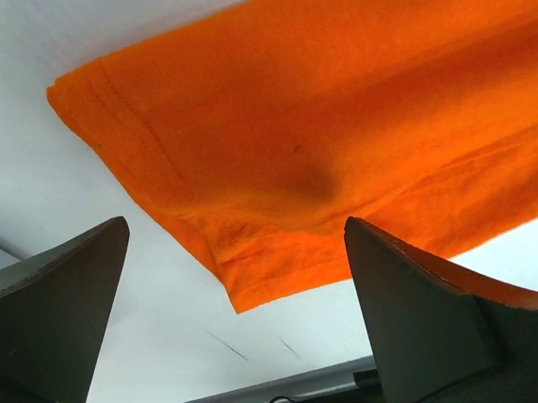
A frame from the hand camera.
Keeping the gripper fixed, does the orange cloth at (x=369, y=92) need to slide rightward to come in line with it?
No.
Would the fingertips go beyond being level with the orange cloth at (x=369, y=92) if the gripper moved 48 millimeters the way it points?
Yes.
